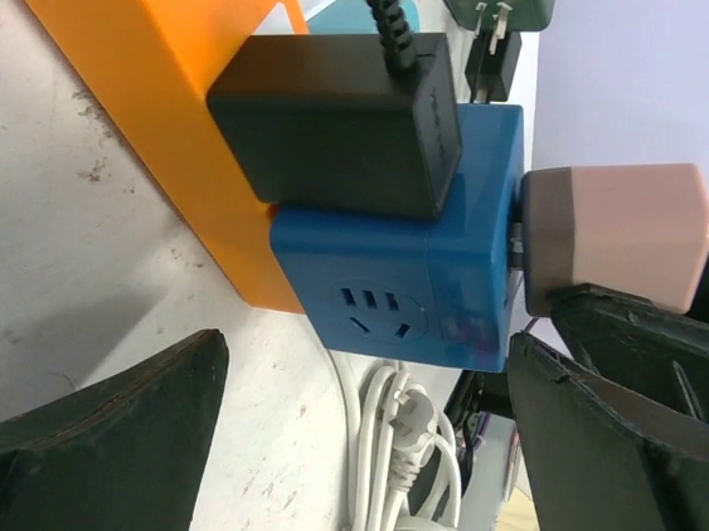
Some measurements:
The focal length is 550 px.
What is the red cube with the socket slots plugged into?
The cube with the slots is blue, not red.
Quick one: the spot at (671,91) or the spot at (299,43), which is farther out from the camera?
the spot at (671,91)
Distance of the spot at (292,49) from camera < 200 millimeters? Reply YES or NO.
YES
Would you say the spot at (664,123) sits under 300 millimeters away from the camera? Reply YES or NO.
NO
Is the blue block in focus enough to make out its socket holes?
Yes, the block is reasonably sharp and its dark socket holes are clear.
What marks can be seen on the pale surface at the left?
It has scattered small brownish scuffs and specks.
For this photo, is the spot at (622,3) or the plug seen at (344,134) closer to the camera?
the plug seen at (344,134)
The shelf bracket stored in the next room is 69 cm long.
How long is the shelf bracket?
69 cm
